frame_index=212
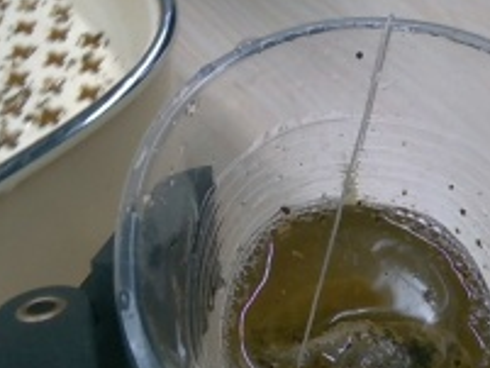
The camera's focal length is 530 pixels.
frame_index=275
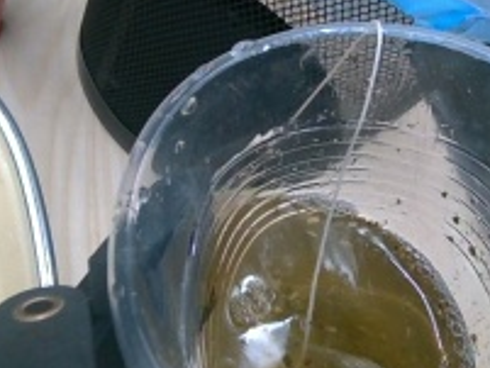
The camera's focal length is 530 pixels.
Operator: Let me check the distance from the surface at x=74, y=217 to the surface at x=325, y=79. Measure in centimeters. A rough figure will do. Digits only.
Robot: 21
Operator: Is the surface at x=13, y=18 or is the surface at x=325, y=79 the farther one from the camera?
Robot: surface at x=13, y=18
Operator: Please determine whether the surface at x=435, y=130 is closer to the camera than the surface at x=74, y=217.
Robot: Yep.
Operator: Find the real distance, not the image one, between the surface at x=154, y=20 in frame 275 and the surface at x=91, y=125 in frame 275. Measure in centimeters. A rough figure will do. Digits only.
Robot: 8
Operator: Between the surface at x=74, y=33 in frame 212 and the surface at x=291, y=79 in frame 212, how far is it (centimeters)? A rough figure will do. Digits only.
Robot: 11
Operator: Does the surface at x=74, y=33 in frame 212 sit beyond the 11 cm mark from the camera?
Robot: Yep.
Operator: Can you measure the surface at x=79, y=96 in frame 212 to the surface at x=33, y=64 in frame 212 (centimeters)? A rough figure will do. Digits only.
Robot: 2
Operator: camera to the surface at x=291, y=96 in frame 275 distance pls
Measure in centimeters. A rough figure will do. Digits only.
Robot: 10
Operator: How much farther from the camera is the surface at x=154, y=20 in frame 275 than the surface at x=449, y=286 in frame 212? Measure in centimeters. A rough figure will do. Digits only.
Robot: 15
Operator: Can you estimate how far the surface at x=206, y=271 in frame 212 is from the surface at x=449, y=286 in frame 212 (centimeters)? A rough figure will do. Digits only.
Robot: 5
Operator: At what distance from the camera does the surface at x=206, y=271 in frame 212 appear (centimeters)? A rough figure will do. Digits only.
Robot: 10
